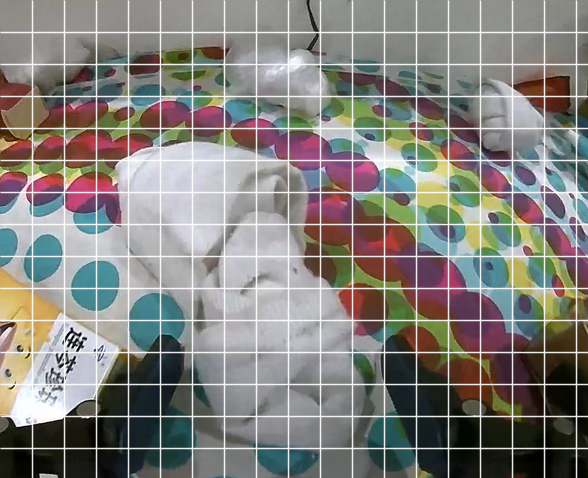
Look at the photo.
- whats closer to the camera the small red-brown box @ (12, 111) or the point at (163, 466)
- For the small red-brown box @ (12, 111) versus the point at (163, 466), closer to the camera is the point at (163, 466).
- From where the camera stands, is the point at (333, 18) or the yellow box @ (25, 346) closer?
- The nearer to the camera, of the point at (333, 18) and the yellow box @ (25, 346), is the yellow box @ (25, 346).
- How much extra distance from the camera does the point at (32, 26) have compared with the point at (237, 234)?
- The range offset of the point at (32, 26) beyond the point at (237, 234) is 80 mm.
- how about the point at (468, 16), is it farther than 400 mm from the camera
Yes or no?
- no
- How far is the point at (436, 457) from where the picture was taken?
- In camera coordinates, the point at (436, 457) has a depth of 64 mm.
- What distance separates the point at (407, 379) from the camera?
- Seen from the camera, the point at (407, 379) lies at a depth of 89 mm.
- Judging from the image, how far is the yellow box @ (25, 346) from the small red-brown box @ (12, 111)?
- The yellow box @ (25, 346) and the small red-brown box @ (12, 111) are 169 mm apart.
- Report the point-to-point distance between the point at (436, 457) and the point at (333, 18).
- The actual distance between the point at (436, 457) and the point at (333, 18) is close to 277 mm.
